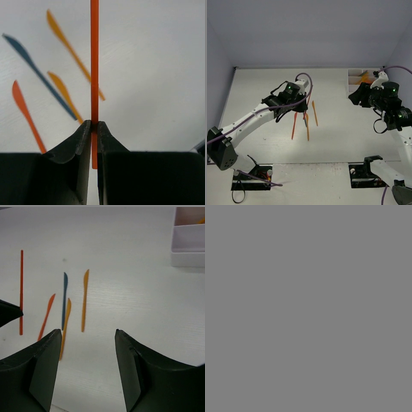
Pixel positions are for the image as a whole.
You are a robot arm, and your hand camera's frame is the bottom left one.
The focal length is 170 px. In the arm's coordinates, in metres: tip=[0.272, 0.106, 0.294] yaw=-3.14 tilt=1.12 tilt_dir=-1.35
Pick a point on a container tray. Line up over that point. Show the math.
Container tray: pixel (198, 258)
Spot straight below the gripper: (138, 341)
Error right in the image ≈ 0.140 m
Error up in the image ≈ 0.165 m
Image right, in the arm's axes = (cos(yaw), sin(yaw)) = (cos(-3.14), sin(-3.14)) = (-1.000, -0.002)
Image up, in the arm's axes = (-sin(yaw), cos(yaw)) = (0.002, -1.000)
Move = error right × image right + error up × image up = 0.140 × (-1.000, -0.002) + 0.165 × (0.002, -1.000) = (-0.140, -0.165) m
Target = tip + move = (0.272, 0.106) + (-0.140, -0.165) = (0.132, -0.059) m
Length of the move = √((-0.140)² + (-0.165)²) = 0.216 m
Lined up to begin with (within 0.02 m)? 0.216 ≥ 0.02, so no
